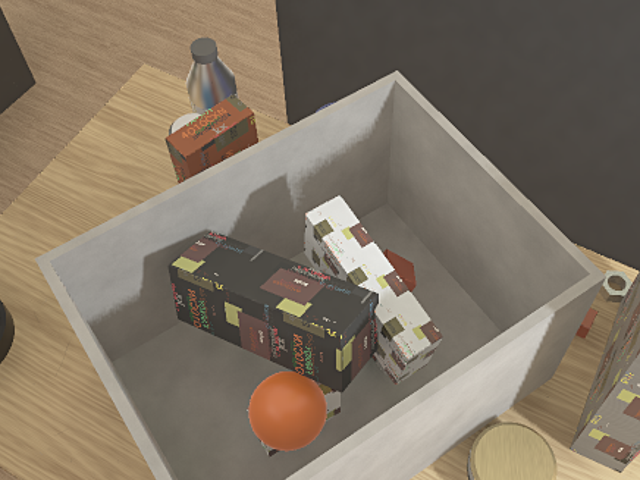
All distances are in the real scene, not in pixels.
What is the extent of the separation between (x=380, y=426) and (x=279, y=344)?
150mm

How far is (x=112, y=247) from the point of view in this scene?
736mm

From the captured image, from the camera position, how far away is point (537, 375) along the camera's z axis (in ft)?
2.631

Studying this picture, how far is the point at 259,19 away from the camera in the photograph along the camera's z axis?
2.369 m

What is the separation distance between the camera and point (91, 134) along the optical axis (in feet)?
3.506

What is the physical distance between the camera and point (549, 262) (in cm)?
72.1

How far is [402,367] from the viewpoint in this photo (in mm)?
725

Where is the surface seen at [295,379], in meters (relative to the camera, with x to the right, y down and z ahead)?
(-0.022, 0.127, 0.717)

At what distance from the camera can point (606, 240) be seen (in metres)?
1.473

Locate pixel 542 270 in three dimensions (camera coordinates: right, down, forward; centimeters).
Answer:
(21.0, 2.9, 74.1)

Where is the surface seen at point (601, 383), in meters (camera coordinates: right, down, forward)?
(0.278, 0.142, 0.775)

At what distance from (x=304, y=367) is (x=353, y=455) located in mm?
126

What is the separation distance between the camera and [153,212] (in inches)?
28.88

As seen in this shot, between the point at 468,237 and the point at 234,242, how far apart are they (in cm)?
25.1

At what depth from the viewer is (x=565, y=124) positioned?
51.29 inches
